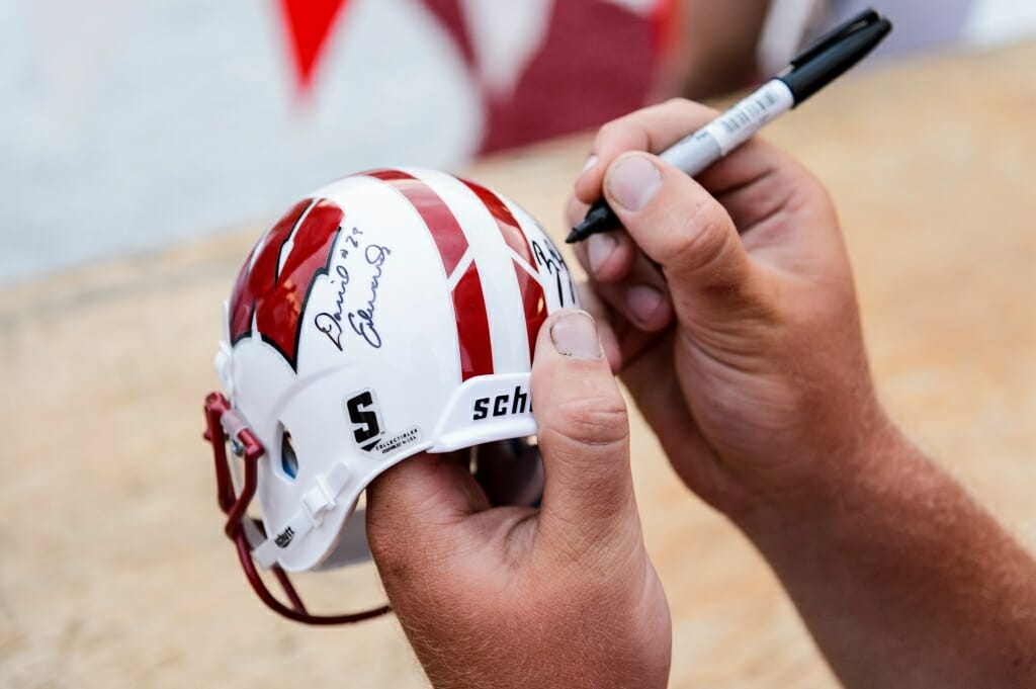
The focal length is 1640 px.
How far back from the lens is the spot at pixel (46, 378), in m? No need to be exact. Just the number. 0.80
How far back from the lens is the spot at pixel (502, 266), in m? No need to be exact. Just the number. 0.53
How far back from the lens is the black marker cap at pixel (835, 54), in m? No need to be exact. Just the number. 0.60
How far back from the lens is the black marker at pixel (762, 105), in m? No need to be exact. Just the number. 0.59
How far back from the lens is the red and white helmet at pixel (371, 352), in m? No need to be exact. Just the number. 0.51
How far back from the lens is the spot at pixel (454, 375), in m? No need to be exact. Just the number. 0.51
